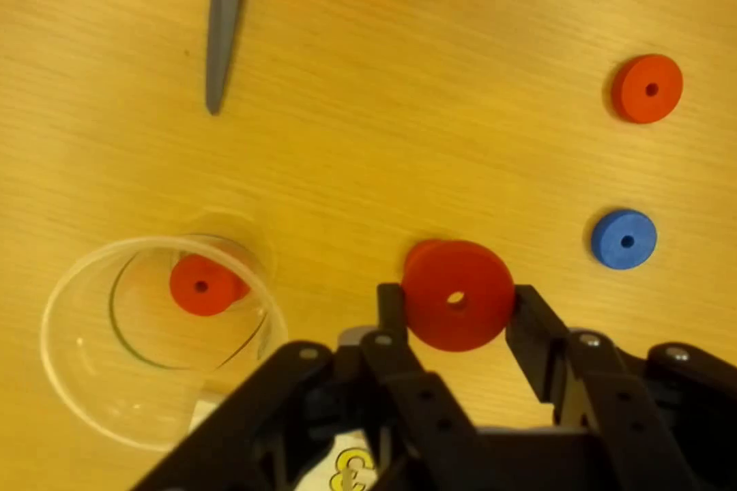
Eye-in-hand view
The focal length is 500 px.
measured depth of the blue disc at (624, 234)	12 inches
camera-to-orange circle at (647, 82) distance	11 inches
